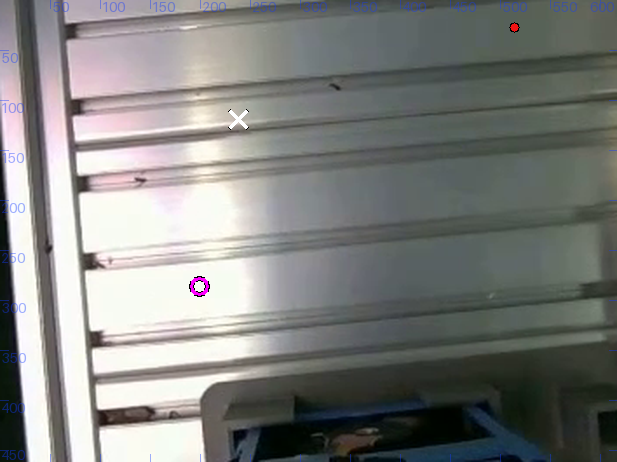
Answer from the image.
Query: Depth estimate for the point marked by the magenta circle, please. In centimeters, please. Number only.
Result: 35.6
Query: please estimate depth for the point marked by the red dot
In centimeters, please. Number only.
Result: 36.0
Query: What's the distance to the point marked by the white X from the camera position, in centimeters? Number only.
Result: 35.9
